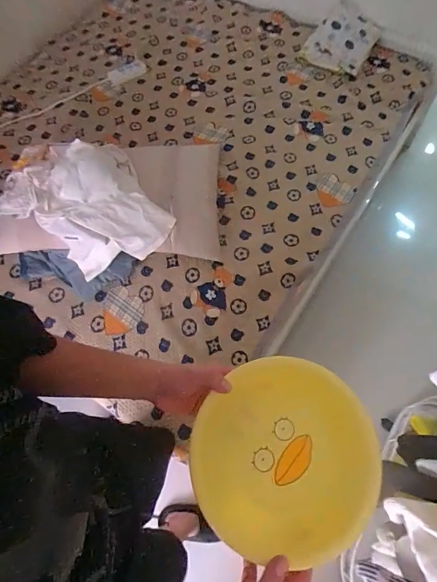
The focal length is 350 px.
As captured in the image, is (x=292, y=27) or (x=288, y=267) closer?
(x=288, y=267)

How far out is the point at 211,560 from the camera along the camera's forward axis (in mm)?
1247

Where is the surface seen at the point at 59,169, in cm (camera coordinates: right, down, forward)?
(-45.2, -35.0, 102.6)

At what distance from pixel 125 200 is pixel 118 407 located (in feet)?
2.059

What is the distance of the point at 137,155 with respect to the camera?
4.374ft

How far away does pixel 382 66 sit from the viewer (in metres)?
1.574

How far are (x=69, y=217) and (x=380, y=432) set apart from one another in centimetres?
138.9

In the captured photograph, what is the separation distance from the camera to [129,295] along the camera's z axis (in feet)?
3.903

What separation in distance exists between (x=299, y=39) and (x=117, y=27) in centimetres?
88.2

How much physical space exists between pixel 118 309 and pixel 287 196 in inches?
29.10

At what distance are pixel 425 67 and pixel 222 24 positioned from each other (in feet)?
3.265

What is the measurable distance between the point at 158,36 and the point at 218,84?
413 millimetres

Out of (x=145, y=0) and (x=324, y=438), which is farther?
(x=145, y=0)

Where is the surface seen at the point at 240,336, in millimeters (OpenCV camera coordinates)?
(73, 149, 1136)

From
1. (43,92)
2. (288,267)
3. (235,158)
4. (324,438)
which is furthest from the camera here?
(43,92)

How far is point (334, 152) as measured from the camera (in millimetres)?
1396

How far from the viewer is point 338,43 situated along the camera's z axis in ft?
5.107

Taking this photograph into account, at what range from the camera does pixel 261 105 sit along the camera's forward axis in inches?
59.48

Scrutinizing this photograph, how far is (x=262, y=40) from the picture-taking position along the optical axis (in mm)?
1674

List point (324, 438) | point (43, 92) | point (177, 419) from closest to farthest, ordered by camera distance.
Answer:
point (324, 438), point (177, 419), point (43, 92)

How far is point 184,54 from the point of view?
1615mm

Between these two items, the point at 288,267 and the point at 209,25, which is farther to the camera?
the point at 209,25

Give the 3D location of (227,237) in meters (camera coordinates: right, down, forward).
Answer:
(0.034, -0.195, 1.271)
